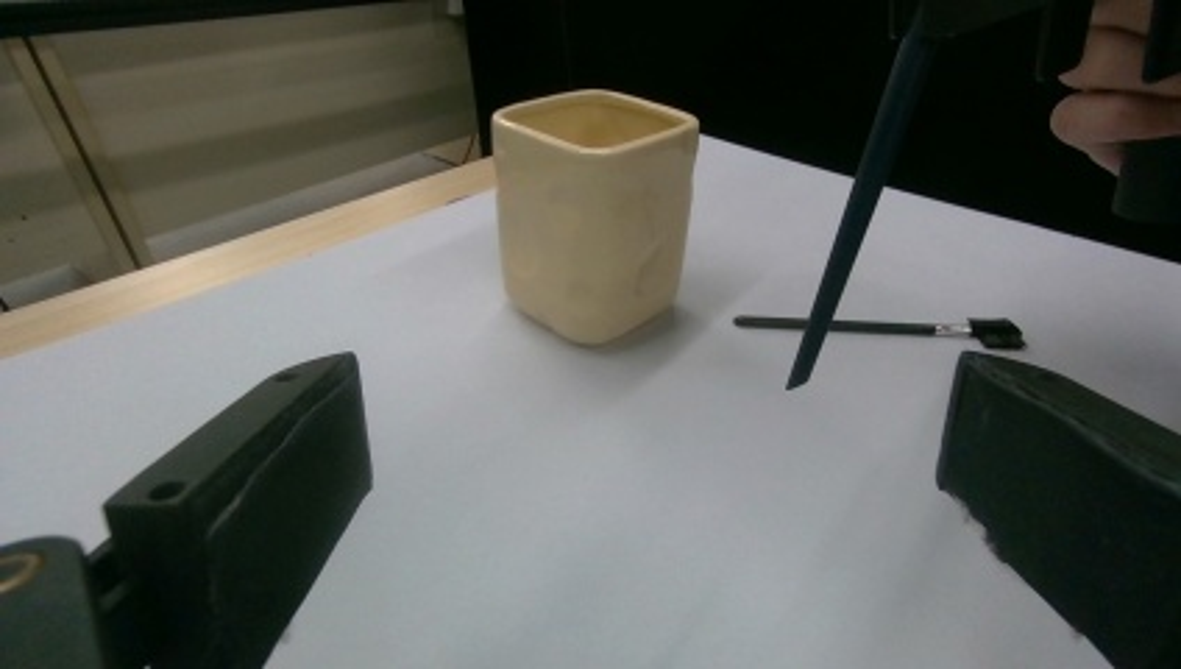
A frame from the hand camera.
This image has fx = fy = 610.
<question>Which side edge, right or left, could the dark handle at (x=1146, y=202) reach only after the longer sideways trip?</question>
<answer>Left</answer>
<question>Someone sharing the camera's viewpoint is told to glance toward the dark handle at (x=1146, y=202). With 12 o'clock straight ahead, should they glance nearer 3 o'clock or 9 o'clock?</question>
<answer>3 o'clock</answer>
